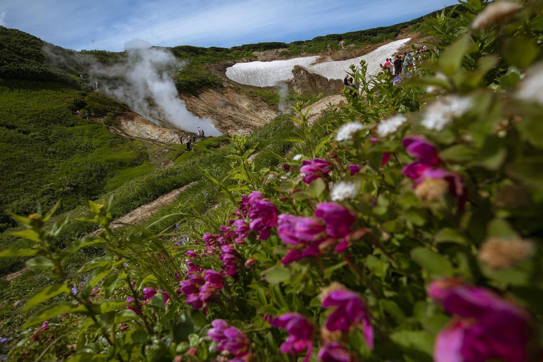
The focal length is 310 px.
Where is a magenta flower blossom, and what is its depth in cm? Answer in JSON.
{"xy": [348, 313], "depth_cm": 13.7}
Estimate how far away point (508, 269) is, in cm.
12.7
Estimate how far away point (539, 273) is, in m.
0.127
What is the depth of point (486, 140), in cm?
13.1
